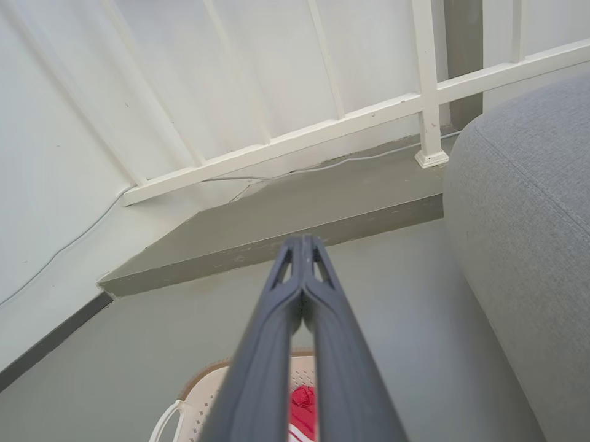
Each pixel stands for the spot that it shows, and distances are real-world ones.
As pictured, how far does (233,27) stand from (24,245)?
30.85 inches

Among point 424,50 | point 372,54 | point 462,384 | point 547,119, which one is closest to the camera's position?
point 547,119

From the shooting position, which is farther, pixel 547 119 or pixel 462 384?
pixel 462 384

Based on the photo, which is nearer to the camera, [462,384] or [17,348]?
[462,384]

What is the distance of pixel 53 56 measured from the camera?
2.126 feet

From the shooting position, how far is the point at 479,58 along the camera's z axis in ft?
2.603

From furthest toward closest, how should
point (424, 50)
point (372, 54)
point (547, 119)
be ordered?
point (372, 54)
point (424, 50)
point (547, 119)

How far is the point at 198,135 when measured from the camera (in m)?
0.958

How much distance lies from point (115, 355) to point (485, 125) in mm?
891

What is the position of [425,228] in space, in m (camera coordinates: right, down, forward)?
(0.303, 0.016, 0.696)

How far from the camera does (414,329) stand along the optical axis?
1.723ft

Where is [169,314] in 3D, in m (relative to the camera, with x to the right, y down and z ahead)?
(-0.326, 0.242, 0.772)

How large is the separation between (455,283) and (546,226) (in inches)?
13.53

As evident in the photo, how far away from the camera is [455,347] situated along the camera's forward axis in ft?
1.568

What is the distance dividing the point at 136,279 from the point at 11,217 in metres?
0.333

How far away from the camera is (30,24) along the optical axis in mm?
613

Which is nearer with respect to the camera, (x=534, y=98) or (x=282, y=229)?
(x=534, y=98)

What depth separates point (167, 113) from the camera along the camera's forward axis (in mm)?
702

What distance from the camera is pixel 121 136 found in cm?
80.1

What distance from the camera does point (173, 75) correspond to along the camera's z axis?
2.814 ft

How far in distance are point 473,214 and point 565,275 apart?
0.151 m

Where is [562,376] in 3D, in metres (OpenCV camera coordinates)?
(0.218, 0.127, 0.235)

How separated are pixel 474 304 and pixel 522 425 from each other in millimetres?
189
